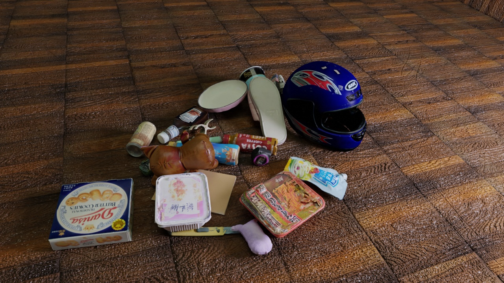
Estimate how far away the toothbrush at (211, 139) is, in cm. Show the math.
Edges: (174, 141), (221, 141)
Actual size parallel to the image plane ~ 15.3 cm
Size in pixels = 221 - 174 = 47 px
Focal length ~ 360 px
Distance from the camera = focal length * actual size / size in pixels = 360 * 15.3 / 47 = 117.2 cm
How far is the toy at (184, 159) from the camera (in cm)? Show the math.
Edges: (149, 166), (213, 148)
Actual size parallel to the image plane ~ 19.1 cm
Size in pixels = sqrt((213 - 149)**2 + (166 - 148)**2) = 66 px
Distance from the camera = focal length * actual size / size in pixels = 360 * 19.1 / 66 = 104.2 cm
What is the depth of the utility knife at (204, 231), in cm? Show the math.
Edges: (170, 232), (239, 232)
Actual size parallel to the image plane ~ 17.9 cm
Size in pixels = 239 - 170 = 69 px
Distance from the camera = focal length * actual size / size in pixels = 360 * 17.9 / 69 = 93.4 cm
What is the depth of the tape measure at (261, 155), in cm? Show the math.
Edges: (251, 155), (271, 155)
Actual size parallel to the image plane ~ 6.3 cm
Size in pixels = 271 - 251 = 20 px
Distance from the camera = focal length * actual size / size in pixels = 360 * 6.3 / 20 = 113.4 cm
